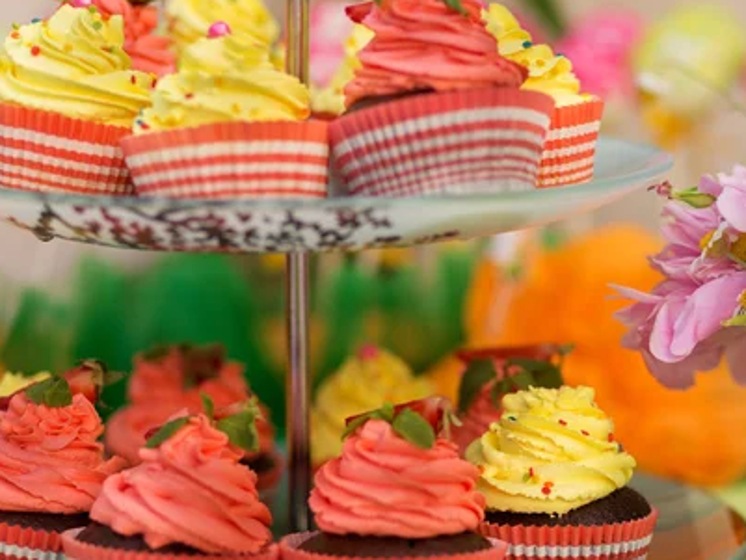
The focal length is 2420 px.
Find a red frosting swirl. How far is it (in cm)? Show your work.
Position in the image: (188, 495)
Endpoints: (105, 488), (266, 506)
Span in pixels = sqrt((266 - 105)^2 + (506 - 488)^2) = 162 px
Actual span ≈ 5.3 cm
Distance from the camera = focal length * actual span / span in pixels = 2420 * 5.3 / 162 = 79.2 cm
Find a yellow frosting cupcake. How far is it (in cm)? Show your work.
Position in the image: (224, 88)
Endpoints: (153, 97), (300, 82)
Span in pixels = sqrt((300 - 153)^2 + (97 - 82)^2) = 148 px
Actual span ≈ 4.8 cm
Distance from the camera = focal length * actual span / span in pixels = 2420 * 4.8 / 148 = 78.5 cm
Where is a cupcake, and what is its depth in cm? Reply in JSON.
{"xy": [393, 531], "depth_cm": 78.6}
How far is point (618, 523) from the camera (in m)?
0.837
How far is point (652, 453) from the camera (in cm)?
108.2
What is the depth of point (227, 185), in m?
0.769
